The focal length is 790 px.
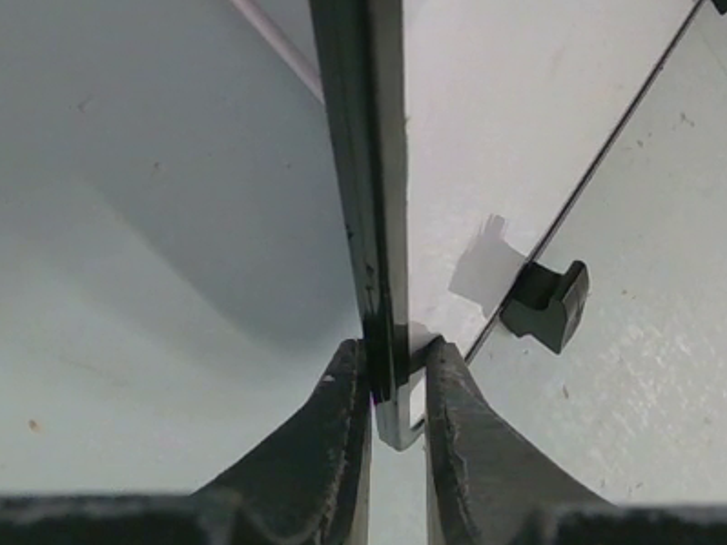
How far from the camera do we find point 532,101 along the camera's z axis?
0.789 feet

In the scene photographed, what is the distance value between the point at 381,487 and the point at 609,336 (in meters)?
0.18

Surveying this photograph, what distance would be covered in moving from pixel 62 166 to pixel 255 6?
6.0 centimetres

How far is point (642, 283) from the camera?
0.26m

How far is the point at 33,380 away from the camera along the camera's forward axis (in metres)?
0.17

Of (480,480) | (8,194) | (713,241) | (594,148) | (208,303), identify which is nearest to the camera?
(480,480)

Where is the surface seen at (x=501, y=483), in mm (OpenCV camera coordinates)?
(14, 22, 79)

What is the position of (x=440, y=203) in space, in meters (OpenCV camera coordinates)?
(0.022, -0.020, 0.221)

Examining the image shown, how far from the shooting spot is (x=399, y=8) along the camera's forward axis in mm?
69

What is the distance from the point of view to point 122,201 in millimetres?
179

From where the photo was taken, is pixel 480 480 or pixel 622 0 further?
pixel 622 0

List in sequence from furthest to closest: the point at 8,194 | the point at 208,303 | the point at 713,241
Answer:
the point at 713,241 > the point at 208,303 > the point at 8,194

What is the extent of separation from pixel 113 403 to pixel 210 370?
23 mm

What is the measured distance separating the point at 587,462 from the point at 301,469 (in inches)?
7.22

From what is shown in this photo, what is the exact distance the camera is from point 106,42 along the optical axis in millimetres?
177

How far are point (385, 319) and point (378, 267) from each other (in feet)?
0.05

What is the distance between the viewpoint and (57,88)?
0.17 meters

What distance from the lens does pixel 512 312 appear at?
227 millimetres

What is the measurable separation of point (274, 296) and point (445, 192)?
0.196ft

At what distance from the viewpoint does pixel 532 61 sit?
0.787 ft

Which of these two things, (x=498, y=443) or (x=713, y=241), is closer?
(x=498, y=443)

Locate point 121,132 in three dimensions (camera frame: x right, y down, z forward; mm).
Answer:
(-54, -32, 179)

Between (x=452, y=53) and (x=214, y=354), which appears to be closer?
(x=214, y=354)
